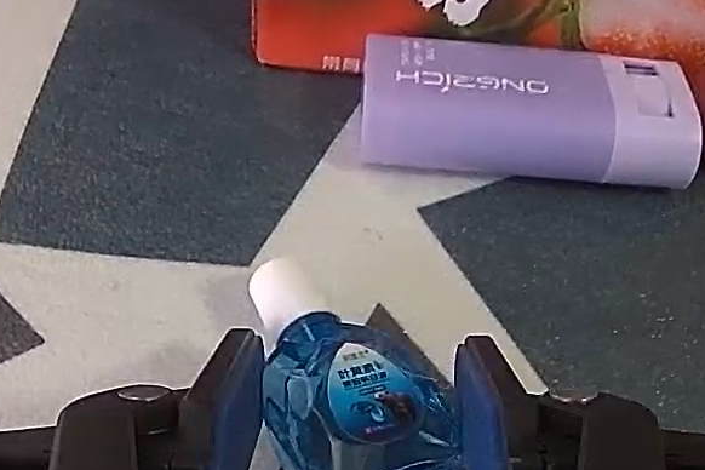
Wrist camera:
1. Which of the image's two halves, left or right, should you print if you want the lilac case located at column 527, row 116 in the print?
Right.
2. Suppose the lilac case located at column 527, row 116 gets nudged to the left in the picture; would it end up more centred?
Yes.
